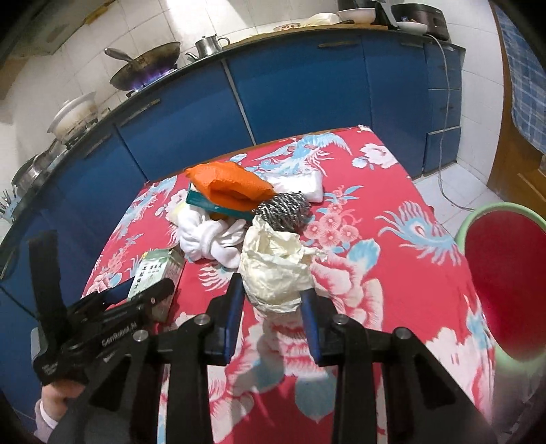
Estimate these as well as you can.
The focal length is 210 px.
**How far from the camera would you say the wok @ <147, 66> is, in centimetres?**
47.7

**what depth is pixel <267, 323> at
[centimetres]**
16.0

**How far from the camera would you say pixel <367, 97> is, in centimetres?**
60.8

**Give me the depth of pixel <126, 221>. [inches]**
15.3

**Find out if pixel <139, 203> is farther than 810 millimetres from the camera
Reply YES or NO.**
NO

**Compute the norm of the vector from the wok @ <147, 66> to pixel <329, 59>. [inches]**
24.7

